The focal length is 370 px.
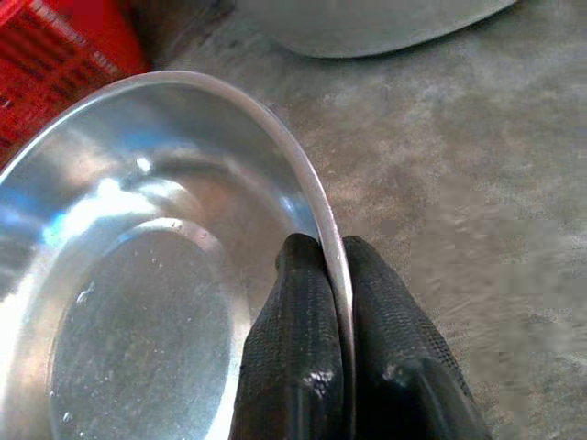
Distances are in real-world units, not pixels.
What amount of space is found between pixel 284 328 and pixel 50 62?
0.851 feet

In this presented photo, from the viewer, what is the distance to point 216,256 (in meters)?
0.135

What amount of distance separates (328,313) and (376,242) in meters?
0.067

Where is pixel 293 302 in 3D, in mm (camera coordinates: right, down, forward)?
(0, 15, 65)

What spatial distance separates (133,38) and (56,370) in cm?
23.4

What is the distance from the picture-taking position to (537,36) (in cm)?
14.2

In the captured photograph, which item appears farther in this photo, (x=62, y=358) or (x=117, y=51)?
(x=117, y=51)

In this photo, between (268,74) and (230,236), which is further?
(268,74)

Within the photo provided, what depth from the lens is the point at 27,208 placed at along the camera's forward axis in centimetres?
15.8

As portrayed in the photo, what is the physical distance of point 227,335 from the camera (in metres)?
0.121

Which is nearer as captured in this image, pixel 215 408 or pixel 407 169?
pixel 215 408

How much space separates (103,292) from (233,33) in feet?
0.605

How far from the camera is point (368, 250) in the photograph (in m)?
0.086

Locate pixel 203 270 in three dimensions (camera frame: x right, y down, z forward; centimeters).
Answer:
(-3.3, 2.0, 13.4)

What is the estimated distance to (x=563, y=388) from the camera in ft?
0.293

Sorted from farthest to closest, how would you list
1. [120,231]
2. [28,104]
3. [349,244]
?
[28,104], [120,231], [349,244]

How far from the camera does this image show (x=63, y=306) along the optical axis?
0.159m

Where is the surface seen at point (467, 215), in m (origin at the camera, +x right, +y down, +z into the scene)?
(0.056, 0.000, 0.120)

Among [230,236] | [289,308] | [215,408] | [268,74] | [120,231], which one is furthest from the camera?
[268,74]

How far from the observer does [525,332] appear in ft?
0.321

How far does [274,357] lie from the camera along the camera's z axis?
5.8 centimetres

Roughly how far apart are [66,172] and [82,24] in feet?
0.420

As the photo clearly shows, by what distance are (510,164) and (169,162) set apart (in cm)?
12.5
